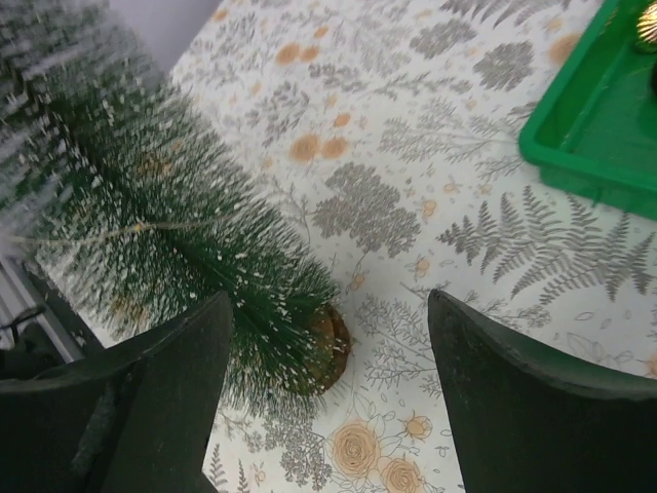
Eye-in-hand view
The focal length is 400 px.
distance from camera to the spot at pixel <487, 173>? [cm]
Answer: About 36.7 cm
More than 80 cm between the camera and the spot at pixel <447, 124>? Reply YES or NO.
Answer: NO
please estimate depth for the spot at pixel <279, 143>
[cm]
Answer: About 50.2 cm
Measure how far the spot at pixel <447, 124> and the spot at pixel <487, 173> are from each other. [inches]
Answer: About 2.9 in
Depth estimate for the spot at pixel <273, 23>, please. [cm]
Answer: About 61.6 cm
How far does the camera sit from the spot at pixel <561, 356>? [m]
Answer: About 0.085 m
